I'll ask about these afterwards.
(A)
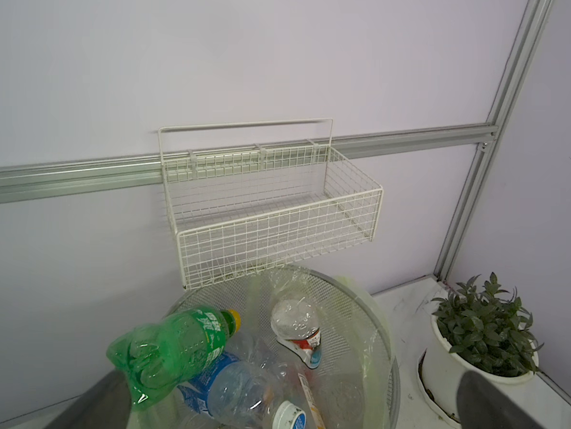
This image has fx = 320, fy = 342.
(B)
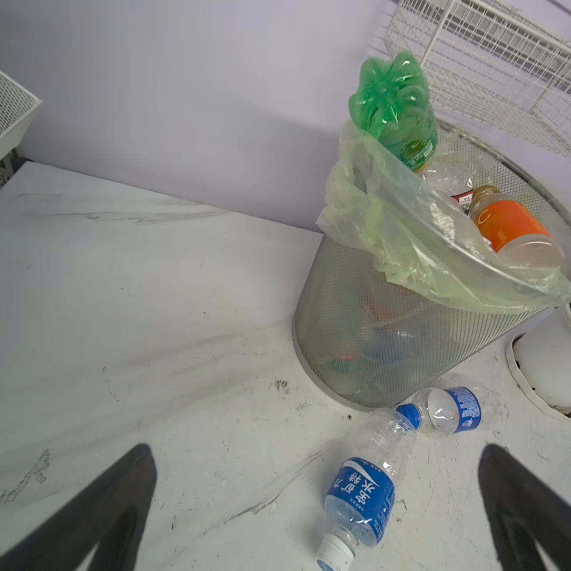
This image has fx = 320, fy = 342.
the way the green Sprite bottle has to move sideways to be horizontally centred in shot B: left.
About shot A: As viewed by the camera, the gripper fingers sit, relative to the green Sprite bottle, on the right.
